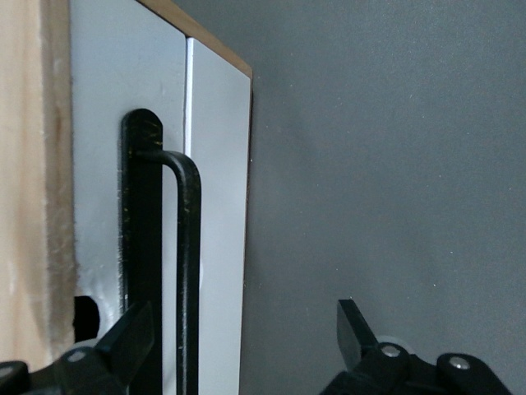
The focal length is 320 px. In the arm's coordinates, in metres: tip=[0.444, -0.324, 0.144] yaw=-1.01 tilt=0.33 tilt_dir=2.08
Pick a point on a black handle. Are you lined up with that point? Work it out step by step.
Black handle: pixel (187, 271)
Spot straight below the gripper: (306, 252)
Offset right in the picture ≈ -0.027 m
Offset up in the picture ≈ 0.026 m (measured in the arm's xy plane; from this camera angle, the point appears below the landing spot)
Picture right, in the arm's axes = (cos(yaw), sin(yaw)) = (cos(-1.01), sin(-1.01)) = (0.532, -0.847)
Picture up, in the arm's axes = (-sin(yaw), cos(yaw)) = (0.847, 0.532)
Move = offset right × picture right + offset up × picture up = -0.027 × (0.532, -0.847) + 0.026 × (0.847, 0.532) = (0.008, 0.037) m
Goal = tip + move = (0.444, -0.324) + (0.008, 0.037) = (0.452, -0.287) m
Length of the move = √(0.008² + 0.037²) = 0.038 m
Lined up (within 0.02 m)? 0.038 ≥ 0.02, so no
